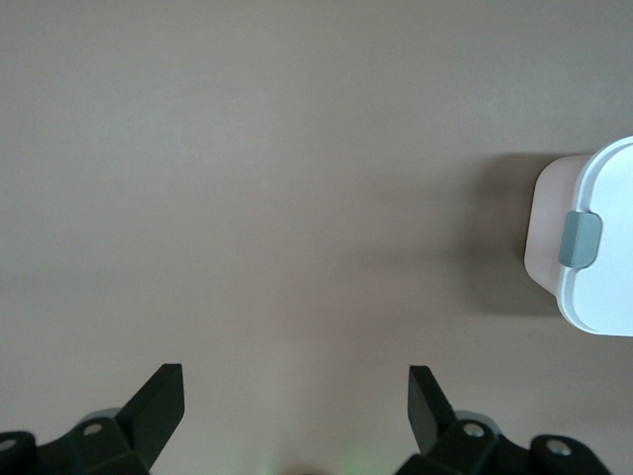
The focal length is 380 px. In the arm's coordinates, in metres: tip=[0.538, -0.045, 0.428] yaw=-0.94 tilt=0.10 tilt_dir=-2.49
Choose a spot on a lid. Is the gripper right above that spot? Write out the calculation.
Lid: pixel (596, 244)
Where the gripper would land: (312, 230)
Error right in the picture ≈ 0.328 m
Error up in the picture ≈ 0.002 m
Picture right, in the arm's axes = (cos(yaw), sin(yaw)) = (cos(-0.94), sin(-0.94)) = (0.590, -0.808)
Picture up, in the arm's axes = (-sin(yaw), cos(yaw)) = (0.808, 0.590)
Move = error right × picture right + error up × picture up = 0.328 × (0.590, -0.808) + 0.002 × (0.808, 0.590) = (0.195, -0.264) m
Target = tip + move = (0.538, -0.045) + (0.195, -0.264) = (0.733, -0.309) m
Length of the move = √(0.195² + (-0.264)²) = 0.328 m
Lined up (within 0.02 m)? 0.328 ≥ 0.02, so no
